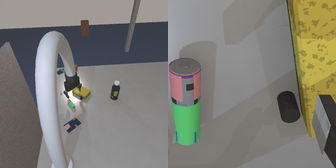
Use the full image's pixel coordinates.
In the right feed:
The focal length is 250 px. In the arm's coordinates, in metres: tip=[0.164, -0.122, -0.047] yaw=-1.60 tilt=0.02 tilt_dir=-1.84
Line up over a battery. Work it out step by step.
Battery: pixel (185, 99)
Spot straight below the gripper: (241, 65)
Error right in the image ≈ -0.039 m
Error up in the image ≈ -0.012 m
Image right, in the arm's axes = (cos(yaw), sin(yaw)) = (cos(-1.60), sin(-1.60)) = (-0.029, -1.000)
Image up, in the arm's axes = (-sin(yaw), cos(yaw)) = (1.000, -0.029)
Move = error right · image right + error up · image up = -0.039 · (-0.029, -1.000) + (-0.012) · (1.000, -0.029) = (-0.011, 0.039) m
New position = tip + move = (0.164, -0.122) + (-0.011, 0.039) = (0.153, -0.083) m
Length of the move = √((-0.011)² + 0.039²) = 0.041 m
Already lined up (within 0.02 m)? 0.041 ≥ 0.02, so no
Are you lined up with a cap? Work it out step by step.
Cap: pixel (288, 107)
Spot straight below the gripper: (241, 65)
Error right in the image ≈ 0.034 m
Error up in the image ≈ -0.025 m
Image right, in the arm's axes = (cos(yaw), sin(yaw)) = (cos(-1.60), sin(-1.60)) = (-0.029, -1.000)
Image up, in the arm's axes = (-sin(yaw), cos(yaw)) = (1.000, -0.029)
Move = error right · image right + error up · image up = 0.034 · (-0.029, -1.000) + (-0.025) · (1.000, -0.029) = (-0.026, -0.033) m
New position = tip + move = (0.164, -0.122) + (-0.026, -0.033) = (0.138, -0.155) m
Length of the move = √((-0.026)² + (-0.033)²) = 0.042 m
Lined up (within 0.02 m)? 0.042 ≥ 0.02, so no
